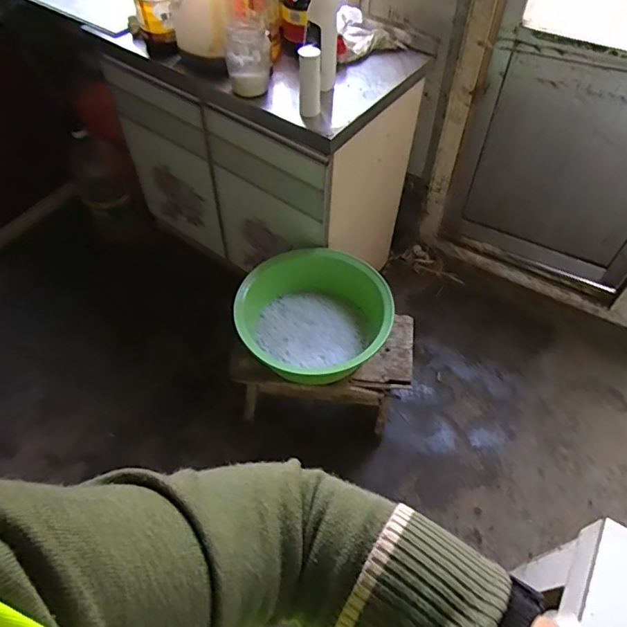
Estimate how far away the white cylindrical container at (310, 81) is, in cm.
98.3
